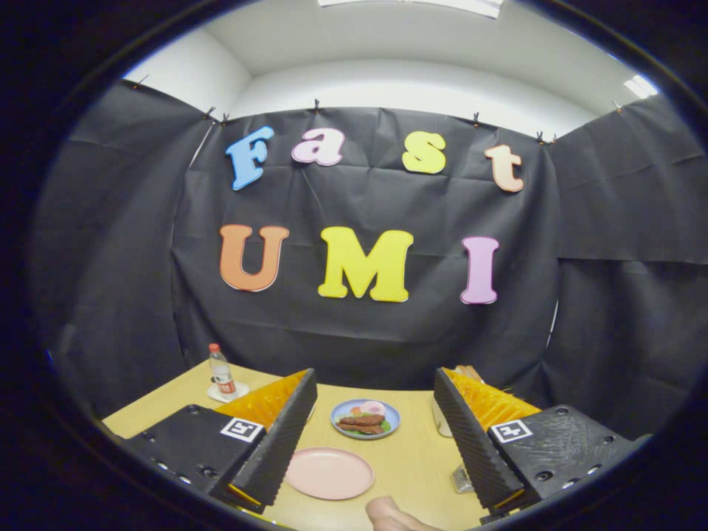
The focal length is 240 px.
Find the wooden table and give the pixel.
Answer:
[415,472]

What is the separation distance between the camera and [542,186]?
0.815 metres

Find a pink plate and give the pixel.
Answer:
(329, 473)

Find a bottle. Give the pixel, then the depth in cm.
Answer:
[222,372], 55.4 cm

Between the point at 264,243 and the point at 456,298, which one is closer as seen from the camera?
the point at 456,298

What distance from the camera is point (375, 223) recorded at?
0.918 m

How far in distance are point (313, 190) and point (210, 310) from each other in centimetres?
76.3

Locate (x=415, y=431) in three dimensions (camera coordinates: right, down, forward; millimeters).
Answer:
(156, 549, 504)

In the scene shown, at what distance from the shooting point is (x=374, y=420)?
524 millimetres

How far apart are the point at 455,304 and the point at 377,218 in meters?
0.499

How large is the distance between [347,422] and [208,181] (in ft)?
4.218

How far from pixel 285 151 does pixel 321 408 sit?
47.00 inches

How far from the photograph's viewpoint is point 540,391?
0.678 meters

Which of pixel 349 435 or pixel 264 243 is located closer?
pixel 349 435

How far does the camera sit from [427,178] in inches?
36.15

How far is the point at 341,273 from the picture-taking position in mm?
917

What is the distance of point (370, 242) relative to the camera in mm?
917

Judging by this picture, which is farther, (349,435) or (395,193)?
(395,193)

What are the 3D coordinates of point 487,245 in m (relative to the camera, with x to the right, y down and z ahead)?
(0.541, -0.096, 0.863)

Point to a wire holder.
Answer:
(462,479)

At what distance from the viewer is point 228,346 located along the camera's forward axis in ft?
2.995
